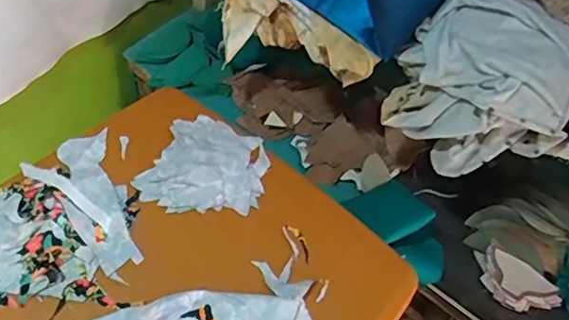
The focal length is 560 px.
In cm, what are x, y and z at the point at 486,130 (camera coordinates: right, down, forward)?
(22.3, -3.3, 65.4)

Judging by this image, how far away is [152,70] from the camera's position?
1.018m

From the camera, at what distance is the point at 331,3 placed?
71.4 centimetres

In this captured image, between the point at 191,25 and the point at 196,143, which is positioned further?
the point at 191,25

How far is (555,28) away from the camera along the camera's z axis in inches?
25.39

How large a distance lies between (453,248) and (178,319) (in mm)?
433

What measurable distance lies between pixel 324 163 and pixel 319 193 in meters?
0.179

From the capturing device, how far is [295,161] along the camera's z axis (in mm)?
920

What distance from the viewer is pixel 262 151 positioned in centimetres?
80.3

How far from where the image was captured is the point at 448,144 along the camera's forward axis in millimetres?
730

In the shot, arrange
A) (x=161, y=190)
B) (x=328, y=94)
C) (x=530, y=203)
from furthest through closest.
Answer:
1. (x=328, y=94)
2. (x=530, y=203)
3. (x=161, y=190)

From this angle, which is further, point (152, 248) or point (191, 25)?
point (191, 25)

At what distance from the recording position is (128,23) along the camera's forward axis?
1096mm

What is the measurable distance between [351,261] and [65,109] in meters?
0.652

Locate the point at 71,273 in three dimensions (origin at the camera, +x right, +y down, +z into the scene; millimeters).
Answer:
(-253, 135, 642)

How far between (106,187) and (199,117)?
0.181 m

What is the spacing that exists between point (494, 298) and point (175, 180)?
471 millimetres

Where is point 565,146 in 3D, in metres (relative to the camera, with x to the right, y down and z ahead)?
(0.312, -0.016, 0.667)

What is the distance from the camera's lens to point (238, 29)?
785 millimetres

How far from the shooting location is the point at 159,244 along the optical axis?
2.508ft

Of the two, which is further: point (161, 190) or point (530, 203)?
point (530, 203)

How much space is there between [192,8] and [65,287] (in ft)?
2.212

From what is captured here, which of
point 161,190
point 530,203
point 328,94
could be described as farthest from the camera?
point 328,94
